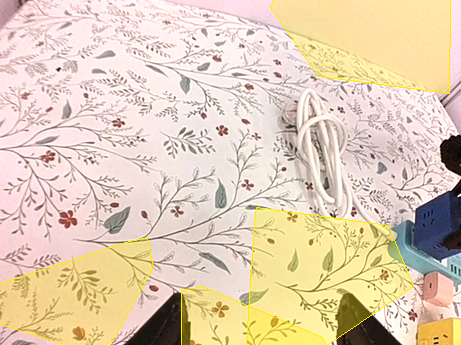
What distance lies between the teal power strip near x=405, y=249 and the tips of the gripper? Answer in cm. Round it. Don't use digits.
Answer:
thirty centimetres
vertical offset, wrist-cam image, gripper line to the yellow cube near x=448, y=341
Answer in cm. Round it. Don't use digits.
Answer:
down: twenty centimetres
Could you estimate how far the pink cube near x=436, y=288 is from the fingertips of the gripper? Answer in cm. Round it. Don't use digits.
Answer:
thirty-four centimetres
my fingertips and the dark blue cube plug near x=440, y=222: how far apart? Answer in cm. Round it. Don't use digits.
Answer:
twenty-eight centimetres
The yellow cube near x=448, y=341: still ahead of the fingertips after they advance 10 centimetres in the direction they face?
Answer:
no
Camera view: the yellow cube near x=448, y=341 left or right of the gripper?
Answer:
right
